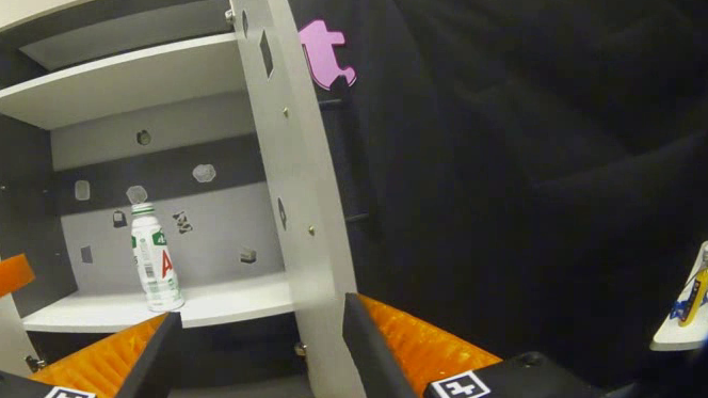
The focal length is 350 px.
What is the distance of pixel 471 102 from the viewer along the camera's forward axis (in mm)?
1107

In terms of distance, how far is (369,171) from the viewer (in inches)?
45.08

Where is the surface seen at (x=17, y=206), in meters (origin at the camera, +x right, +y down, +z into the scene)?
(-0.624, 0.041, 0.414)

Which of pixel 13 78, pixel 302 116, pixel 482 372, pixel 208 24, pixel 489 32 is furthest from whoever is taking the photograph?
pixel 489 32

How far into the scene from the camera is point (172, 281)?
1.701ft

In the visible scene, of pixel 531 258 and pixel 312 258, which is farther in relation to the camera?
pixel 531 258

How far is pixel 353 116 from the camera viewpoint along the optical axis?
1.125 meters

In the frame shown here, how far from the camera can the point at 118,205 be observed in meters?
0.687

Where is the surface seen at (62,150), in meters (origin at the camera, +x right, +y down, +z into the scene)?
(-0.709, -0.120, 0.607)

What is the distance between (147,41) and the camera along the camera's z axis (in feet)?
1.997

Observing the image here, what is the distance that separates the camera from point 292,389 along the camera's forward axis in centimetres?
55.8

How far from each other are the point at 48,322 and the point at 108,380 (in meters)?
0.556

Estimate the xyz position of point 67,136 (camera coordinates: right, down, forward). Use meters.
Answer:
(-0.699, -0.166, 0.612)

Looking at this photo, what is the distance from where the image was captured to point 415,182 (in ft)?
3.884

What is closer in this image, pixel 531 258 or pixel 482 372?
pixel 482 372

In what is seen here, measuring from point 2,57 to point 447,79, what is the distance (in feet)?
4.304

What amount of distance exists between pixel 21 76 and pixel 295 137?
2.292 feet

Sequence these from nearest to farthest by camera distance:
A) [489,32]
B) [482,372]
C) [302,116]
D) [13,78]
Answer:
[482,372]
[302,116]
[13,78]
[489,32]

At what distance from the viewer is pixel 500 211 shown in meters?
1.124

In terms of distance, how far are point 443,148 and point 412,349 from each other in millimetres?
1162

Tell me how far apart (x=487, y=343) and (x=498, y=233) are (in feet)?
1.673

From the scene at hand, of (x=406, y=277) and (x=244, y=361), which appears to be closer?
(x=244, y=361)

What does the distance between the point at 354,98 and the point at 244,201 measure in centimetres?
57.5
